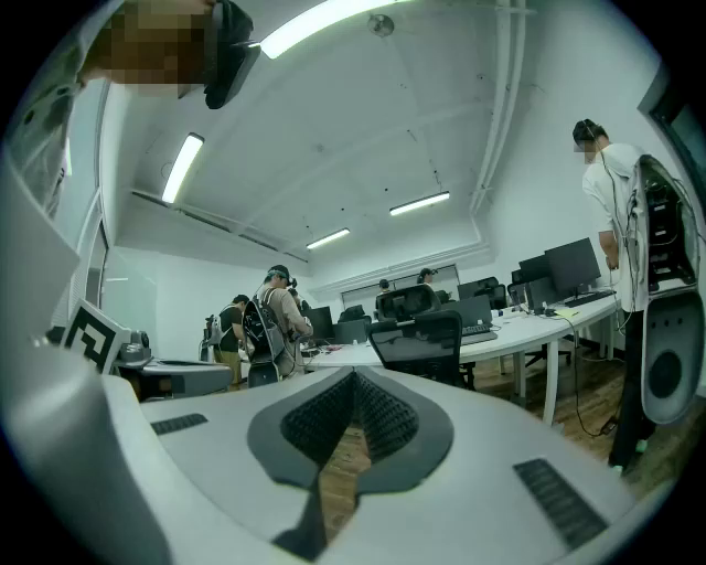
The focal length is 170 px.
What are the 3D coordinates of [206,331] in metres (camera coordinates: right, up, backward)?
(-1.650, -0.552, -1.450)

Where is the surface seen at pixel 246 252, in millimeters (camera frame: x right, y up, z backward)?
(-2703, 745, -3687)

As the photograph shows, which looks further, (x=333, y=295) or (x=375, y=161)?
(x=333, y=295)

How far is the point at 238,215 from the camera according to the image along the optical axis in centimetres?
307.2

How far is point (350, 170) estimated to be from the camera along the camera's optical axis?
8.661 feet

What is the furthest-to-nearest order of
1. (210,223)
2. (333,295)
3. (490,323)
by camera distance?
(333,295) > (210,223) > (490,323)

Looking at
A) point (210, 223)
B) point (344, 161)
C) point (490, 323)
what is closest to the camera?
point (490, 323)

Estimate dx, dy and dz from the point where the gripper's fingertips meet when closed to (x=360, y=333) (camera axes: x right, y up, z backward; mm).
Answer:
(59, -483, -1570)

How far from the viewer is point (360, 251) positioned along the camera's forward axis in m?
4.759

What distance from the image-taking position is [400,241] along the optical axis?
4.282 metres

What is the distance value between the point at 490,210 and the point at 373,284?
3.427 metres

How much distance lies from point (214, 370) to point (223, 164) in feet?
10.646

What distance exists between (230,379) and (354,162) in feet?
10.411

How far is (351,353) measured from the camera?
1.314 m

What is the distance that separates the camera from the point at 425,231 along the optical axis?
402.0cm

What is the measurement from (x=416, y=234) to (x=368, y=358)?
3.796 meters

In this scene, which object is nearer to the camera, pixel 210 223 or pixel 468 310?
pixel 468 310

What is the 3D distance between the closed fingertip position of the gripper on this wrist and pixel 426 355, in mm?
882

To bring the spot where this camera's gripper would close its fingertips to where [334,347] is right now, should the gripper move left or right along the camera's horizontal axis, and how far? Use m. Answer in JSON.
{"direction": "left", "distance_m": 0.205}

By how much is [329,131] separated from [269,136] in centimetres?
84.8

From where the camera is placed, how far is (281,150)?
2.014 metres

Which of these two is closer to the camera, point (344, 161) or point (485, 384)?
point (485, 384)

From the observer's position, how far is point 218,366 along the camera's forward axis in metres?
0.146

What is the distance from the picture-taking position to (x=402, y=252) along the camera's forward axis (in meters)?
4.289

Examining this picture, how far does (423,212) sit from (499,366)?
12.370 feet

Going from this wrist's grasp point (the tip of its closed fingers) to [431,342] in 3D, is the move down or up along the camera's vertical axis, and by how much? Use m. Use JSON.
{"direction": "down", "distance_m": 0.257}

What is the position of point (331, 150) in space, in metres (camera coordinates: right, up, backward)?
(-0.371, 2.062, -2.200)
